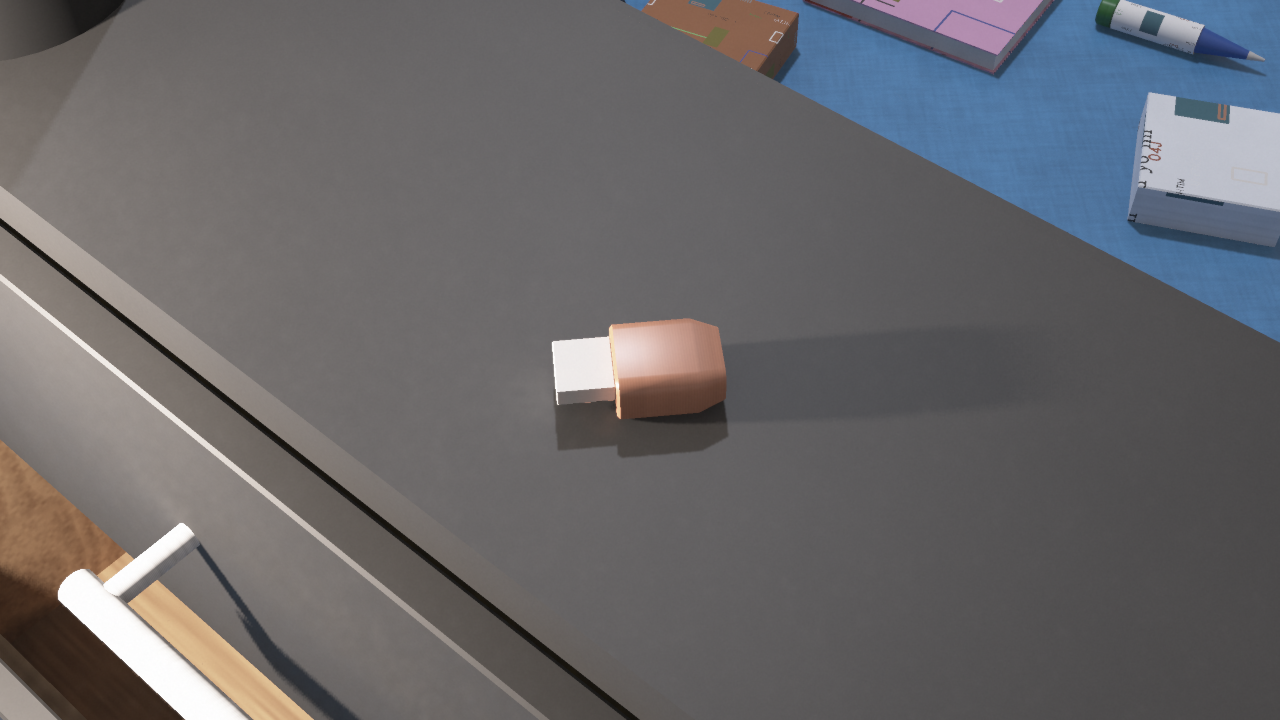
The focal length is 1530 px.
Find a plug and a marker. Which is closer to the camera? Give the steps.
Plug: at (644, 368), depth ≈ 32.3 cm
Marker: at (1168, 30), depth ≈ 90.7 cm
Depths: 32.3 < 90.7
Answer: plug
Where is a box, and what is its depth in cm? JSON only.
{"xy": [1207, 169], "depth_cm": 81.1}
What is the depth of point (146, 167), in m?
0.384
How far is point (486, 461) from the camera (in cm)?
32.2
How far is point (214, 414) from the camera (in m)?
0.357
